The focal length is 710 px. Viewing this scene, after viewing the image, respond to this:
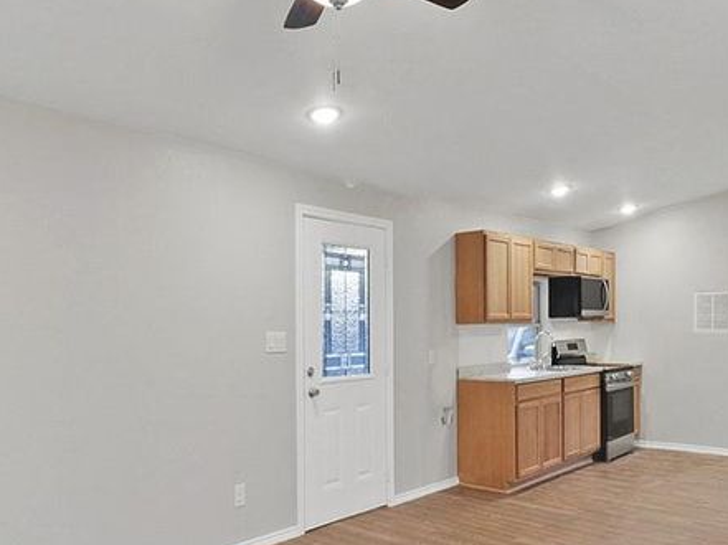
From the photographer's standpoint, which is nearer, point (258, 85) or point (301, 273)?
point (258, 85)

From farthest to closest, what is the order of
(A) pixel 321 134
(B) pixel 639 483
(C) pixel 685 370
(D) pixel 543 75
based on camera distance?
(C) pixel 685 370 → (B) pixel 639 483 → (A) pixel 321 134 → (D) pixel 543 75

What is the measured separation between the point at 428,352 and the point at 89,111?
3.12 meters

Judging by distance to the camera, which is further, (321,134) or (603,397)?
(603,397)

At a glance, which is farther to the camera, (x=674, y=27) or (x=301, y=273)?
(x=301, y=273)

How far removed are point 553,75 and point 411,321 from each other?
248 centimetres

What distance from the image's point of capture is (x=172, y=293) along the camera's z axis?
12.9ft

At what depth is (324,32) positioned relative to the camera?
294cm

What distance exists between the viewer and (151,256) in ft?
12.6

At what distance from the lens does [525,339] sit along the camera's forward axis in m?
6.90

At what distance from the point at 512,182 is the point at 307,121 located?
218 centimetres

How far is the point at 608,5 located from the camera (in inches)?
108

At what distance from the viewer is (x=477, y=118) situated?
4079mm

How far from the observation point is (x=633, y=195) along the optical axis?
6.48m

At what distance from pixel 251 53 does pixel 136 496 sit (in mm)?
2300

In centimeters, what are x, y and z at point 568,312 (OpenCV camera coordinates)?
(203, 40, 694)

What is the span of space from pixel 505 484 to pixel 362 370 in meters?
1.54

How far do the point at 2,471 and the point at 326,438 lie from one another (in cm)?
208

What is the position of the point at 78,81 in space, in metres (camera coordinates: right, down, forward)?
(-1.26, -0.84, 3.22)

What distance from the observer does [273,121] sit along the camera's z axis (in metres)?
3.87

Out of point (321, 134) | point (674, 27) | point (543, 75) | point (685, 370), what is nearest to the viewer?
point (674, 27)

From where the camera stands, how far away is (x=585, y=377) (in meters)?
6.46

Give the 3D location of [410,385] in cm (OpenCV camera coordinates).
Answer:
(36, 88, 545)
